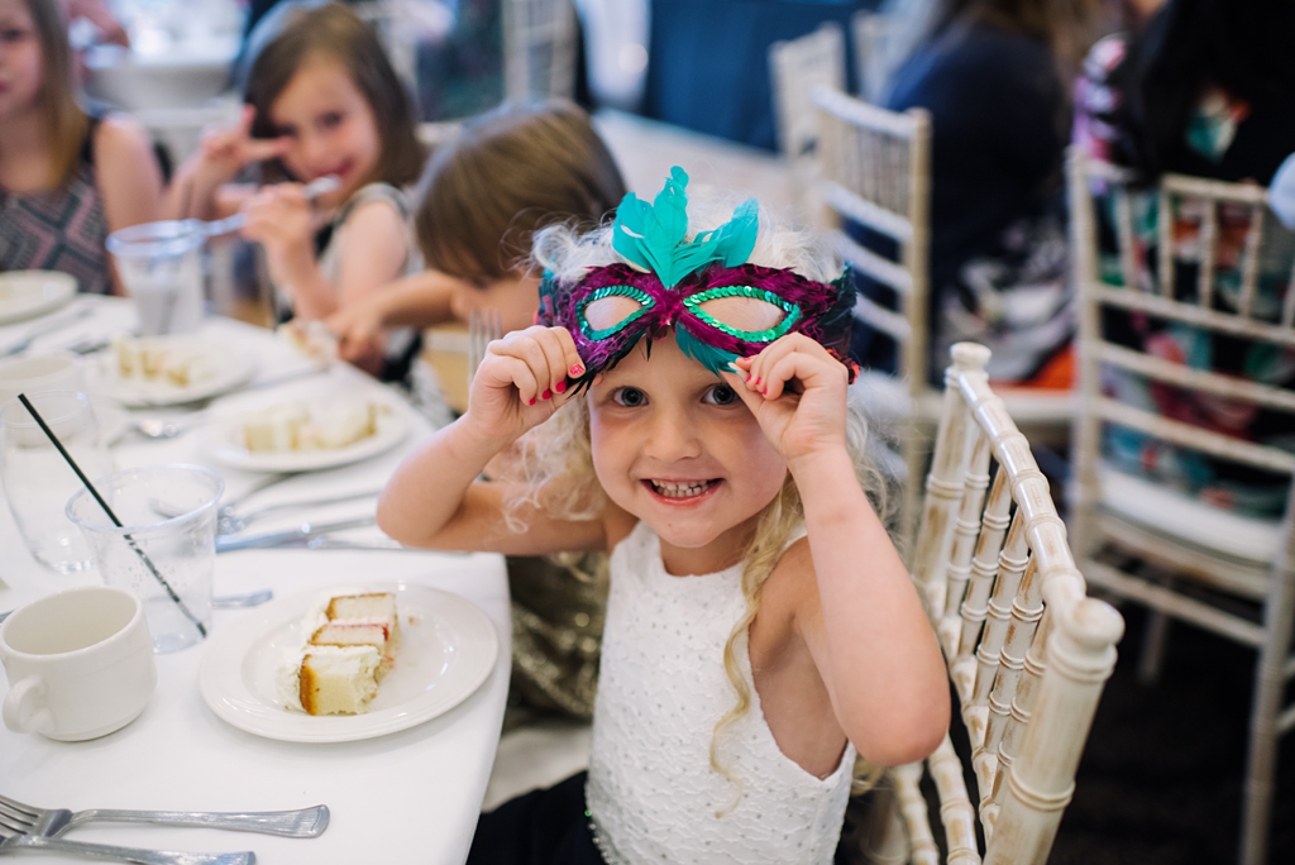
Measure the width of the clear glass tumbler at (157, 544) from the image. I need it in centimetres. Round it.
Answer: approximately 7 cm
Whats the length of the masquerade mask at (689, 291)
I need it in centimetres. Round it.
Answer: approximately 17 cm
I need the length of the white plate at (402, 692). I need it in centimetres. Round it.
Answer: approximately 17 cm
length the clear glass tumbler at (157, 544) please
I need it in centimetres. Round it.
Answer: approximately 11 cm
Which is at a greater distance from the camera, the silver knife at (291, 535) or the white plate at (402, 692)?
Answer: the silver knife
